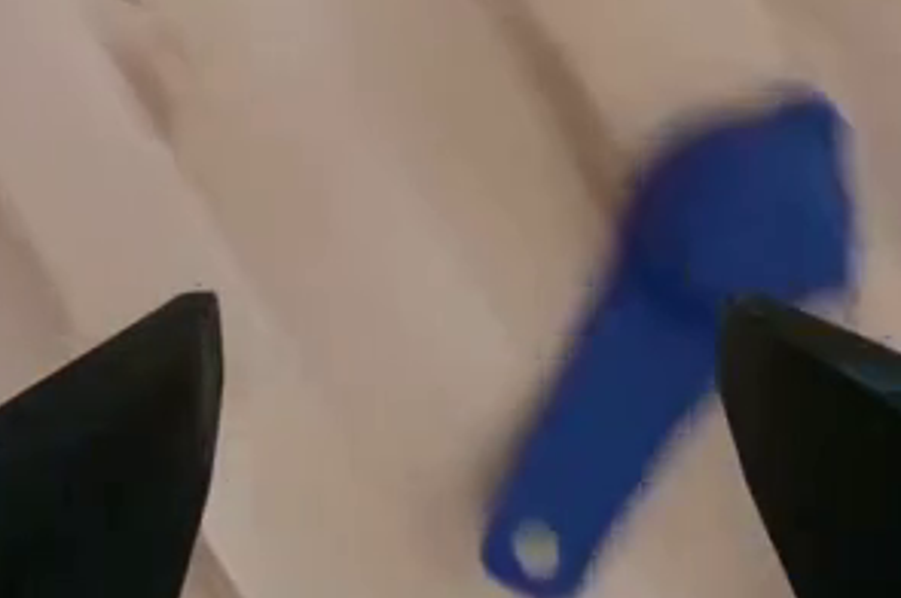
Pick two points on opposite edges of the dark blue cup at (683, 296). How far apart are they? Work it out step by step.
Physical span: about 12.7 cm
Edge pixels: (487, 515), (842, 120)
Apparent span = sqrt((842 - 487)^2 + (515 - 120)^2) = 531 px
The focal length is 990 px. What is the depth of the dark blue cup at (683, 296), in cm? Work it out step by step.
Depth = focal length * physical span / apparent span = 990 * 12.7 / 531 = 23.7 cm
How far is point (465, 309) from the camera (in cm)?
24.4
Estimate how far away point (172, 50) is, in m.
0.243
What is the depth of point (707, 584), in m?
0.246
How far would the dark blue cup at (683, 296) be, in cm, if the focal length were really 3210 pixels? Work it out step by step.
Depth = focal length * physical span / apparent span = 3210 * 12.7 / 531 = 76.8 cm
